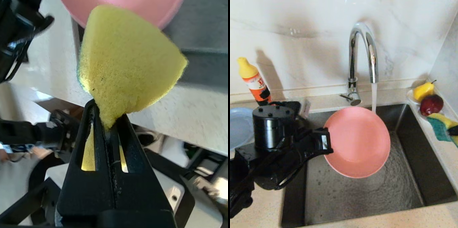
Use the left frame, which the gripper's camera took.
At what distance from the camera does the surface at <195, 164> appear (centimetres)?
About 103.6 centimetres.

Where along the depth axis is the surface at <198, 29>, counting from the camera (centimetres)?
About 51.6 centimetres.

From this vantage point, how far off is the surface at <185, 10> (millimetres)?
About 521 millimetres.

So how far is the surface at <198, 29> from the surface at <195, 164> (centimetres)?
About 69.0 centimetres.

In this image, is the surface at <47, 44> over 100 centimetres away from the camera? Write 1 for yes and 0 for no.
0

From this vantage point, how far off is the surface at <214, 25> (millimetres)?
About 494 millimetres.

